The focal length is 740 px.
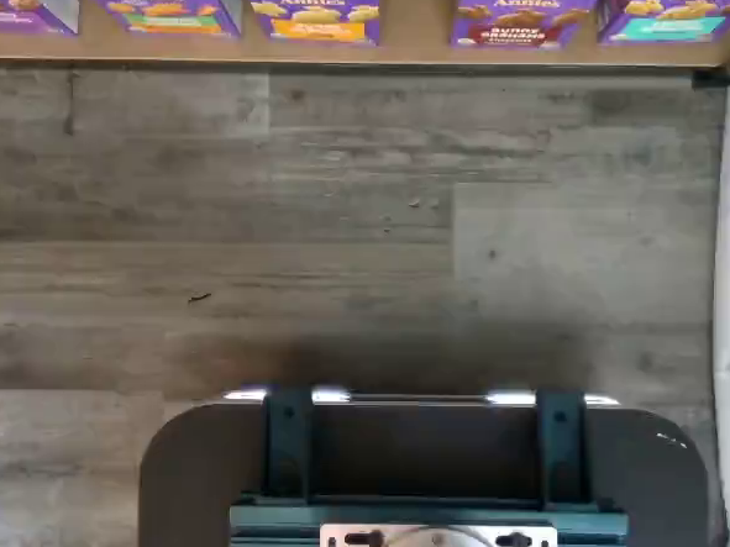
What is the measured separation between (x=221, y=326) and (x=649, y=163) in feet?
1.99

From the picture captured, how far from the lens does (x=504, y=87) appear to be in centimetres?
99.6

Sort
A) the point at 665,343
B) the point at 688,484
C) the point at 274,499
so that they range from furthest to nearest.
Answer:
1. the point at 665,343
2. the point at 688,484
3. the point at 274,499

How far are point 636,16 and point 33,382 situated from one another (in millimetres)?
876

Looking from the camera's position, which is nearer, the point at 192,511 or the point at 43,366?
the point at 192,511

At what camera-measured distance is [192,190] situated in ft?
3.30

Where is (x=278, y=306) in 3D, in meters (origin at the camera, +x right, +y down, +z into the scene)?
(-0.116, 0.045, 0.997)

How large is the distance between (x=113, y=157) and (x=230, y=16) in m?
0.27

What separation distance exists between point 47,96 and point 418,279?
552mm

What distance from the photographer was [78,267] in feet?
3.30

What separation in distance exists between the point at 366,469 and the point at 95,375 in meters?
0.50

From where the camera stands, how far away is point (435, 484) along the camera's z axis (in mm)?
654

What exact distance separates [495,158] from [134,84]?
0.49m

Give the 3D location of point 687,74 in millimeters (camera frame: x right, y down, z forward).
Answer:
(421, -259, 985)

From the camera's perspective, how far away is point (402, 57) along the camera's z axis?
93.3 centimetres

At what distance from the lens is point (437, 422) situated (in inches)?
25.86

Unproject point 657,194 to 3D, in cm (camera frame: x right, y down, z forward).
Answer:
(38.5, -10.3, 98.4)

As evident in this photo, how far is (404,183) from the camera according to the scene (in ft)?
3.27

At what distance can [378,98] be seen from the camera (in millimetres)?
1001

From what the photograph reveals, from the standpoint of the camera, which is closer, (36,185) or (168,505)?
(168,505)

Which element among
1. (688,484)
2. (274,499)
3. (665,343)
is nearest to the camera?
(274,499)

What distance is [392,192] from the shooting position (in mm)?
997

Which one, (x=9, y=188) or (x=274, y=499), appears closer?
(x=274, y=499)
